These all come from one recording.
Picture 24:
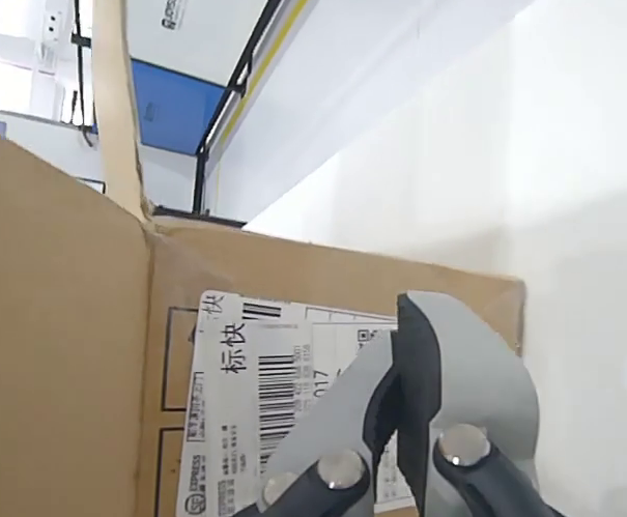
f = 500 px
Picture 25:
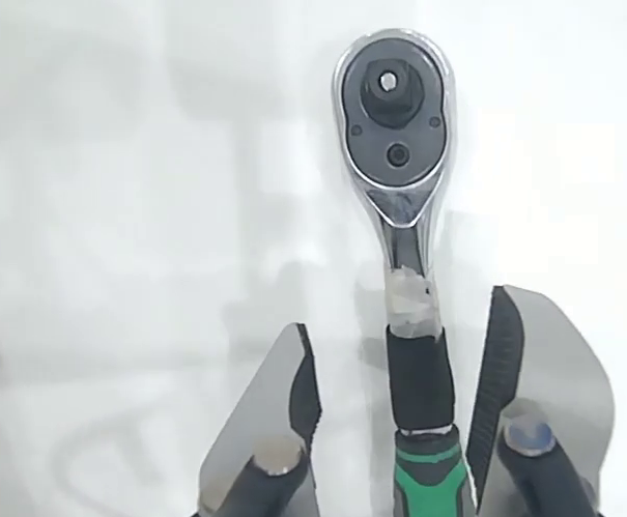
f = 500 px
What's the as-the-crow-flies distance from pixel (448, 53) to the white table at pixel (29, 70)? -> about 12.2 cm
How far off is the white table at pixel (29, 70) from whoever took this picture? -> about 16.7 cm
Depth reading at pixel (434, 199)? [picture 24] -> about 30.1 cm
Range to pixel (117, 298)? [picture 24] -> about 15.2 cm
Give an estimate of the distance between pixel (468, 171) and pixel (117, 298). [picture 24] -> about 19.1 cm
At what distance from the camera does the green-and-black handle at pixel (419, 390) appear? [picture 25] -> about 15.0 cm
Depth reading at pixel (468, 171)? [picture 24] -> about 27.2 cm
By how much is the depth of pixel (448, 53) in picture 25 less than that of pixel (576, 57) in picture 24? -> 6.3 cm
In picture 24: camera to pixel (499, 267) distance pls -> about 24.0 cm
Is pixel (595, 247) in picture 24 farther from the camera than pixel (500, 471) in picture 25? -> yes
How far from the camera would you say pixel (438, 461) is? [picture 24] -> about 7.8 cm
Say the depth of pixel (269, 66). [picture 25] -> about 15.4 cm
